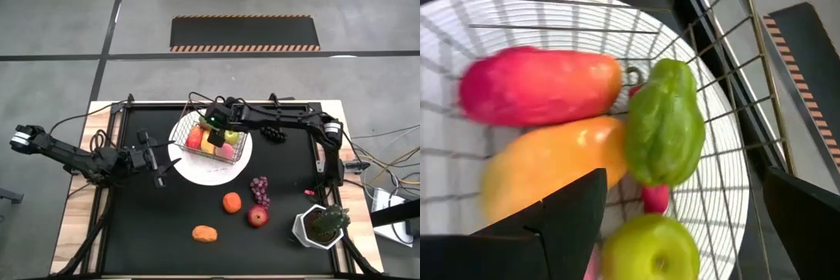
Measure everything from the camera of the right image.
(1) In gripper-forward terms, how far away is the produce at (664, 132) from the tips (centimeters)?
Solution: 6 centimeters
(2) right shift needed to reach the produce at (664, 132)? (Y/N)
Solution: N
